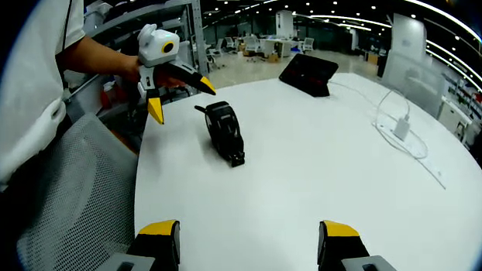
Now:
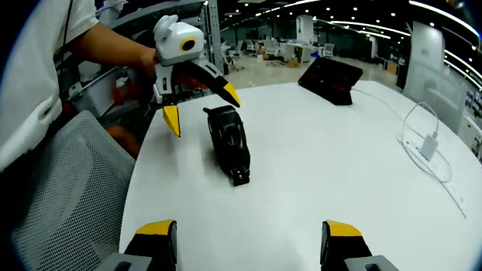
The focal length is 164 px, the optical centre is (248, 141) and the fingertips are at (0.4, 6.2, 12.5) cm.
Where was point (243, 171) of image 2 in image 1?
[238, 154]
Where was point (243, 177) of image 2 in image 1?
[239, 159]
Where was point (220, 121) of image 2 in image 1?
[217, 114]
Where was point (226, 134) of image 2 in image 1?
[224, 124]
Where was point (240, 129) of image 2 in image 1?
[234, 120]
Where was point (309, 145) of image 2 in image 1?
[292, 131]
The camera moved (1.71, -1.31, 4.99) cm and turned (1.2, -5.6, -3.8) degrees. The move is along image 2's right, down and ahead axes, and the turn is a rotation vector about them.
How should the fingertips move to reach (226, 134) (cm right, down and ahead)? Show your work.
Same point in image 1: (224, 124)
Lens distortion: small
Corrected for the turn = (224, 124) rotated by (-1.2, 5.6, 3.8) degrees = (241, 127)
Parallax in x = 241 − 226 = 15 px
Pixels from centre = 241 − 248 = -7 px
Depth = (focal length × move right − pixels from centre × move ahead) ÷ parallax = (164 × 1.71 − (-7) × 4.99) ÷ 15 = (280.44 − (-34.93)) ÷ 15 = 315.37 ÷ 15 = 21.0 cm
Right of the camera = (x − centre x) × depth ÷ focal length = (226 − 248) × 21.0 ÷ 164 = -2.8 cm
Down from the camera = (y − centre y) × depth ÷ focal length = (134 − 141) × 21.0 ÷ 164 = -0.9 cm
Offset = (right, down, depth) − fingertips = (-2.8, -0.9, 21.0) − (0.4, 6.2, 12.5) = (-3.2, -7.1, 8.5) cm
If I closed now, would that point be between the fingertips? no
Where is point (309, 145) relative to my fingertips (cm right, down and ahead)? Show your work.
Same point in image 1: (292, 131)
Lens distortion: small
Corrected for the turn = (292, 131) rotated by (-1.2, 5.6, 3.8) degrees = (310, 138)
Parallax in y = 138 − 145 = -7 px, too small to triangulate
Estimated depth ≈ 28.7 cm
Right of the camera ≈ 11.2 cm
Down from the camera ≈ 0.7 cm
Offset = (right, down, depth) − fingertips = (11.2, 0.7, 28.7) − (0.4, 6.2, 12.5) = (10.8, -5.5, 16.2) cm
If I closed now, would that point be between the fingertips? no
